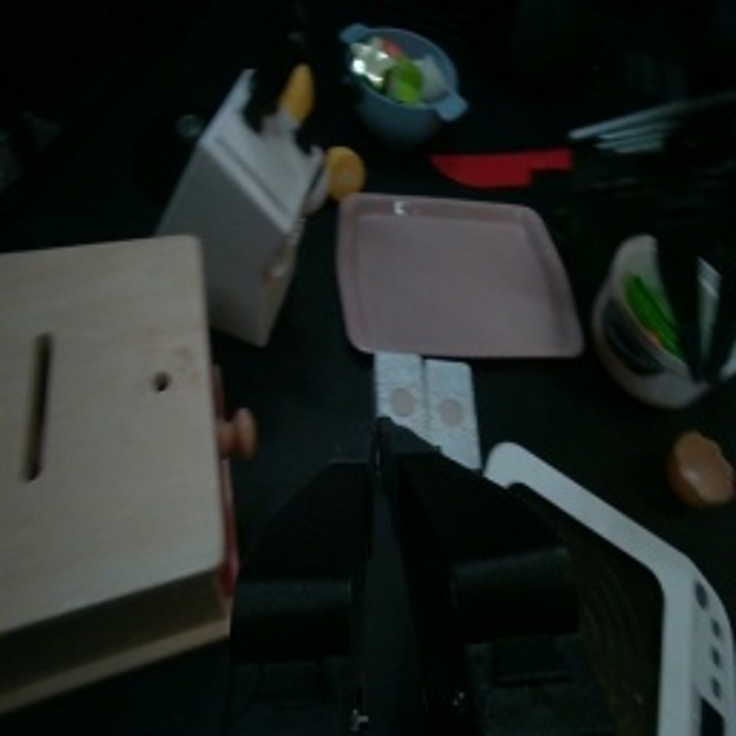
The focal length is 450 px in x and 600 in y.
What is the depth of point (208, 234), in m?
0.333
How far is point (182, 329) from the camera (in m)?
0.249
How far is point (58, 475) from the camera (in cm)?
20.5
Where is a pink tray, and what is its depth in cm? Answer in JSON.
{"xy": [415, 274], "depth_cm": 47.4}
